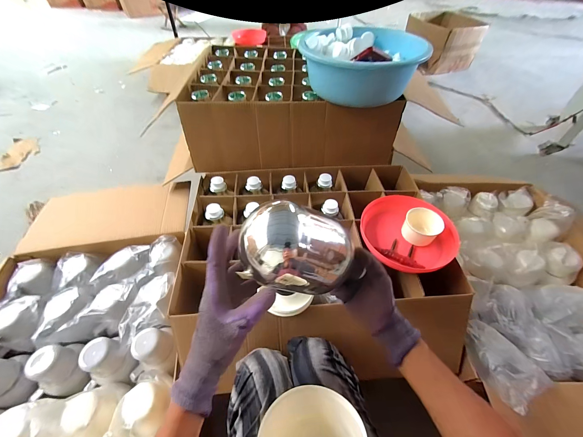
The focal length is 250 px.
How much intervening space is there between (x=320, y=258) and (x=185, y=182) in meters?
0.917

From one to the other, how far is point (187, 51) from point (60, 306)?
7.145 ft

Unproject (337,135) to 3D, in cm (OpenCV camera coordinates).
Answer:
(14.7, -26.4, 79.4)

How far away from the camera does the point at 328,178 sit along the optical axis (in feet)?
2.628

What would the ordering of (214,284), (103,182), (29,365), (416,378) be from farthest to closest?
(103,182) → (29,365) → (416,378) → (214,284)

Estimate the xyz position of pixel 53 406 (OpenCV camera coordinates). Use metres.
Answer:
(-0.532, 0.419, 0.559)

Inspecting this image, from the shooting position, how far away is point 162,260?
803mm

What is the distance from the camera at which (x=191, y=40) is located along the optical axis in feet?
7.444

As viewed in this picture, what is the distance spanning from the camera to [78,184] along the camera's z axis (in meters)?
1.455

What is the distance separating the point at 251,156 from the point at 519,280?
3.199 feet

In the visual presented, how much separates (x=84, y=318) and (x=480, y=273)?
1.187 metres

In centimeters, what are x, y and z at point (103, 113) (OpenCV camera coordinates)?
(-135.5, -75.7, 179.9)

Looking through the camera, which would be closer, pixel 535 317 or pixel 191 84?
pixel 535 317

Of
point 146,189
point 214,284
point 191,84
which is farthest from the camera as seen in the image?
point 146,189

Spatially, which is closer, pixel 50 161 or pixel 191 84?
pixel 191 84

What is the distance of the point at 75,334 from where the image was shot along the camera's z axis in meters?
0.721

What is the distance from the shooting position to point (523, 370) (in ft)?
1.723

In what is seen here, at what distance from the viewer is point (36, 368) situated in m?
0.634

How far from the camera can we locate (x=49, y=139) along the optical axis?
1691 mm

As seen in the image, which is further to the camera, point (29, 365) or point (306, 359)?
point (29, 365)

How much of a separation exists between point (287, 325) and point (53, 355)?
617 mm

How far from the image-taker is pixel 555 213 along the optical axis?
84.4 centimetres

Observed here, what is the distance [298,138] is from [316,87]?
0.506ft
